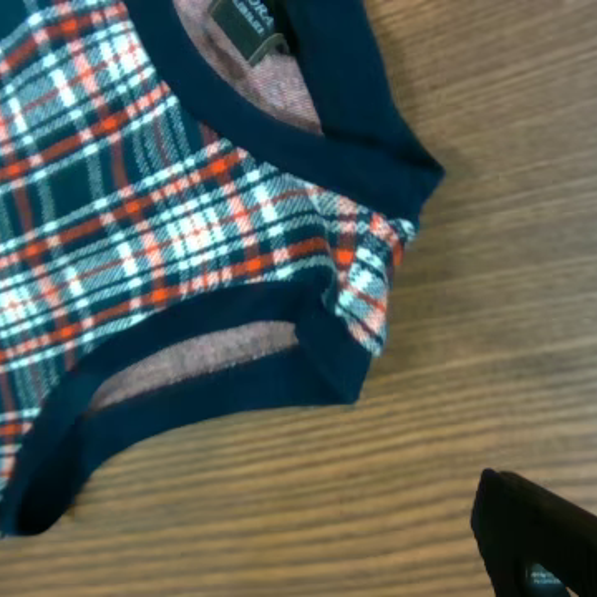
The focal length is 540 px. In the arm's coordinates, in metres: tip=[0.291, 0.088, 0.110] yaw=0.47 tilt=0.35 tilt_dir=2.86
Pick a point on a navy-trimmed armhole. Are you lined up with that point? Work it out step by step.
Navy-trimmed armhole: pixel (287, 383)
Where the gripper would land: (300, 348)
Error right in the image ≈ -0.007 m
Error up in the image ≈ -0.021 m
Image right, in the arm's axes = (cos(yaw), sin(yaw)) = (cos(0.47), sin(0.47)) = (0.892, 0.453)
Image up, in the arm's axes = (-sin(yaw), cos(yaw)) = (-0.453, 0.892)
Move = error right · image right + error up · image up = -0.007 · (0.892, 0.453) + (-0.021) · (-0.453, 0.892) = (0.003, -0.022) m
Goal = tip + move = (0.291, 0.088) + (0.003, -0.022) = (0.294, 0.066) m
Distance to move = √(0.003² + (-0.022)²) = 0.022 m
Lined up (within 0.02 m)? 0.022 ≥ 0.02, so no
